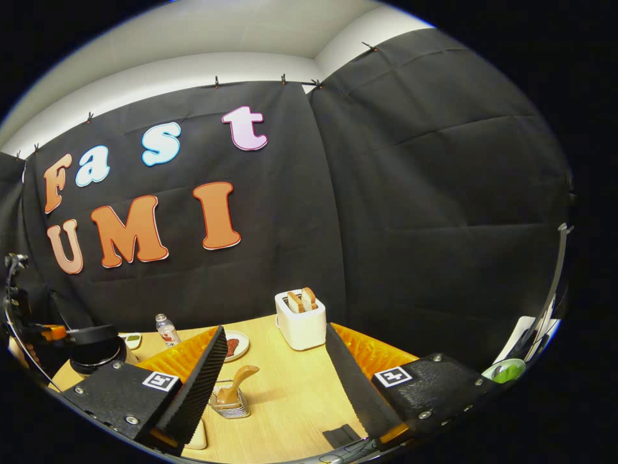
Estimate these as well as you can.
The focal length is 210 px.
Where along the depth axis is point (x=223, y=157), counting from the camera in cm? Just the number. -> 77.4
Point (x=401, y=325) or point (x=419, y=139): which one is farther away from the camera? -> point (x=401, y=325)
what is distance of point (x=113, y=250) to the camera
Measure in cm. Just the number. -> 57.9
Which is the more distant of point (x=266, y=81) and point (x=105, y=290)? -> point (x=266, y=81)
